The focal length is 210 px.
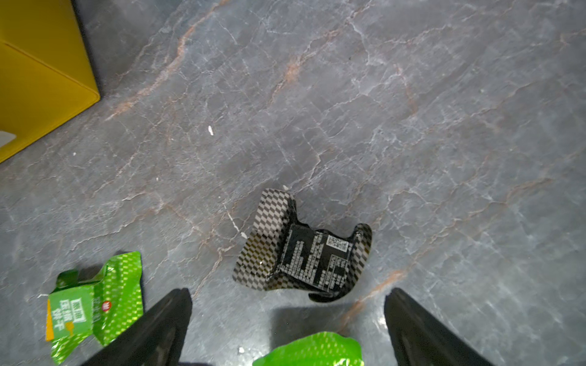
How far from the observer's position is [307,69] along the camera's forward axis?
0.567 ft

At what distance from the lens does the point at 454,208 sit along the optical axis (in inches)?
5.59

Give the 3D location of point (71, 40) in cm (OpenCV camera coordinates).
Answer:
(-20.4, -12.5, 19.3)

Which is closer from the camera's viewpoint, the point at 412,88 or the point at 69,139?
the point at 412,88

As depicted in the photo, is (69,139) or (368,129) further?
(69,139)

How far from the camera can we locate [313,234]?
13.9 centimetres

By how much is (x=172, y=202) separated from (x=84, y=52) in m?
0.173

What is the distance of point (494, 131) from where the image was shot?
0.473ft

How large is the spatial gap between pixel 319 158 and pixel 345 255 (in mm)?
70

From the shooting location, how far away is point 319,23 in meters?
0.176

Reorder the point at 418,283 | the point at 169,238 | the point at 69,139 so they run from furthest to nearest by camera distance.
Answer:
the point at 69,139, the point at 169,238, the point at 418,283

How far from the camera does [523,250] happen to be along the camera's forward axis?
0.435 feet

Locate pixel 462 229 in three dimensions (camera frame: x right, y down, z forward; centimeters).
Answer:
(12.0, 3.0, 14.0)

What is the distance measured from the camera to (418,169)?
149 millimetres

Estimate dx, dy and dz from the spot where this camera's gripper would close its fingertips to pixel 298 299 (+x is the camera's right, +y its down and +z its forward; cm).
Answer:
(0.8, 3.1, 5.7)

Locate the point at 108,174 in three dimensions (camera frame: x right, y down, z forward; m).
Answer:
(-0.167, -0.007, 0.190)

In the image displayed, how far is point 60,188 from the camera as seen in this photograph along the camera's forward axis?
197 millimetres

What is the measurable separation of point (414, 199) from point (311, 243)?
3.16 inches

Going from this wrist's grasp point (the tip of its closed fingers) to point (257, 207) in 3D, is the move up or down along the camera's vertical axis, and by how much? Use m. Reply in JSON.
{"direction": "up", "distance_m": 0.032}

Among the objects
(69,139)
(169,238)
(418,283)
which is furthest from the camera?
(69,139)

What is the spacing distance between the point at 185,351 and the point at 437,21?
31.2 cm

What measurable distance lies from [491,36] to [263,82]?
0.176m

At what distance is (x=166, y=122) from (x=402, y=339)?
0.219m

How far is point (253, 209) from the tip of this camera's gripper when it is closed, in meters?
0.081

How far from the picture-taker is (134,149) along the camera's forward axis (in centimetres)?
18.9

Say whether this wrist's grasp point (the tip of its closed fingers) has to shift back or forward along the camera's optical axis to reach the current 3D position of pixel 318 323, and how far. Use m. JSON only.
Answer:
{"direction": "forward", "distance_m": 0.053}
